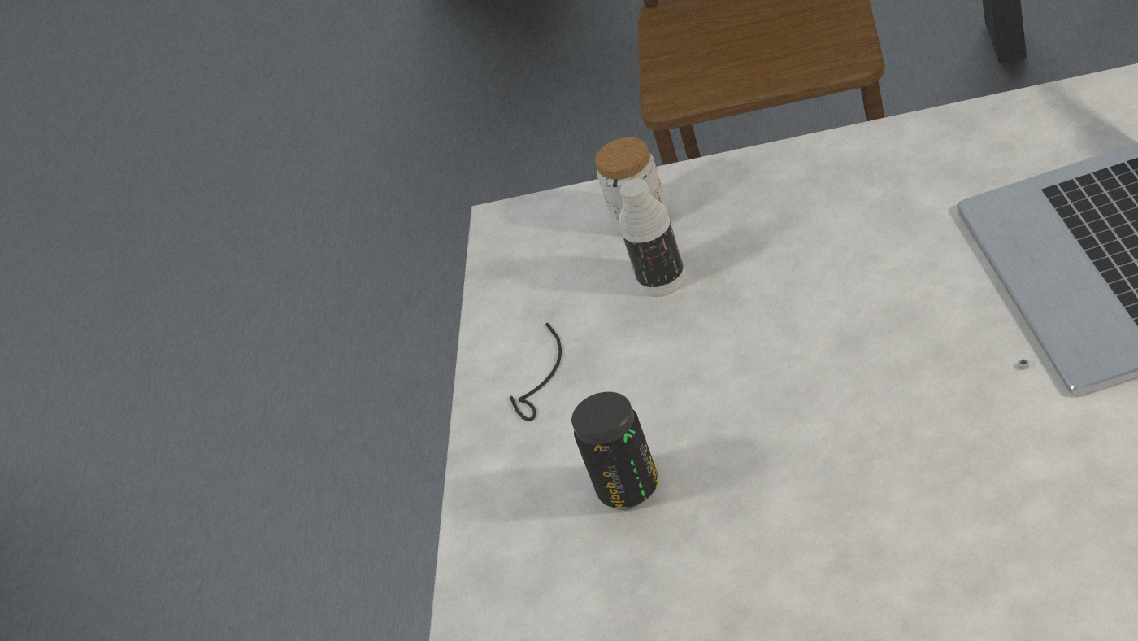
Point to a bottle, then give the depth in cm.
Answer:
[649,241], 175.5 cm

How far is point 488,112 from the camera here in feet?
12.945

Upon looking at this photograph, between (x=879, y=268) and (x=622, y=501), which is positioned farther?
(x=879, y=268)

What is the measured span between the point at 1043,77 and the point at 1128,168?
1804 millimetres

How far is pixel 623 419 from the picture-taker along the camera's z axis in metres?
1.524

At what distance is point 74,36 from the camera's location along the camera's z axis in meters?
4.888

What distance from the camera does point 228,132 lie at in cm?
421.4

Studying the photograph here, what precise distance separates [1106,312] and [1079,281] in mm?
54

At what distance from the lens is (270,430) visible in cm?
329.0

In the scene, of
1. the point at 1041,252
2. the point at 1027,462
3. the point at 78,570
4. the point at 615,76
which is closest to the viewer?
the point at 1027,462

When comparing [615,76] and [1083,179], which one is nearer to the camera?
[1083,179]

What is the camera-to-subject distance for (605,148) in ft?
6.145

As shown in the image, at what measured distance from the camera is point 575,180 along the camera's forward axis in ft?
11.948

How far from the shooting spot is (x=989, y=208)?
1748 millimetres

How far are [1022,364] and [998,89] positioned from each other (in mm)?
2012

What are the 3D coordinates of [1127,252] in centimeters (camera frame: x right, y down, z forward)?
(56.3, -6.8, 164.2)

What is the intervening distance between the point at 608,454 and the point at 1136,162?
673 millimetres

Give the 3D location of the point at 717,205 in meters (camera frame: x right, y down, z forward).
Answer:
(0.173, -0.134, 1.900)
